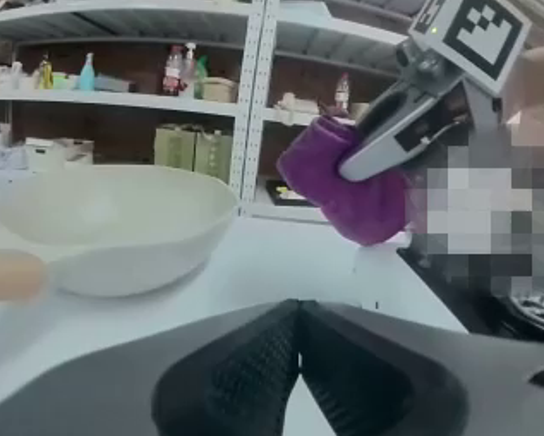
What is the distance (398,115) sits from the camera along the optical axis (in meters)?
0.18

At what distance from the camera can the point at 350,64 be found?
1.46m

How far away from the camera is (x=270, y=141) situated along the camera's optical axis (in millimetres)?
1676

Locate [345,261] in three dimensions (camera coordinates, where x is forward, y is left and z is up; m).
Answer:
(0.402, -0.115, -0.071)

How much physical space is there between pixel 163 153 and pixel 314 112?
2.270ft

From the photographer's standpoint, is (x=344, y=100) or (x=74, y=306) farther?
(x=344, y=100)

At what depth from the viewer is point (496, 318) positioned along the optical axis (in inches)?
6.14

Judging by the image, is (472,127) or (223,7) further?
(223,7)

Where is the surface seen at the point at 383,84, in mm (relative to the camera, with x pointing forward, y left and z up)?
(1540, -766, 905)

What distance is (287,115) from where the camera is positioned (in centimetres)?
100.3

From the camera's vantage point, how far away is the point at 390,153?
7.50 inches

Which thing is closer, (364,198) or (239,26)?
(364,198)

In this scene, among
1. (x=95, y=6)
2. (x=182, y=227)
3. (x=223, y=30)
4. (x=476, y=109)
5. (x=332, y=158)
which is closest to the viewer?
(x=476, y=109)

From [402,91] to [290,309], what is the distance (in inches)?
8.17

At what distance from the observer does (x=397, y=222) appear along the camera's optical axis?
10.04 inches

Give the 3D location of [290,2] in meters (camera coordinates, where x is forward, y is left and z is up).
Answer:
(0.851, -0.065, 0.884)

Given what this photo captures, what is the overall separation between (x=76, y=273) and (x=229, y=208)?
203 millimetres

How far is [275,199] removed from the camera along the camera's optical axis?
1.20 metres

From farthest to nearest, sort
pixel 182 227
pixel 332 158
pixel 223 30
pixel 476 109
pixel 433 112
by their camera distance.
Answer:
pixel 223 30
pixel 182 227
pixel 332 158
pixel 433 112
pixel 476 109

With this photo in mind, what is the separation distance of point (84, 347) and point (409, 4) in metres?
2.00

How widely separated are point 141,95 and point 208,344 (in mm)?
1170

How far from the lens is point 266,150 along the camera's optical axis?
169.5cm

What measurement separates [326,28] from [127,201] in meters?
1.01
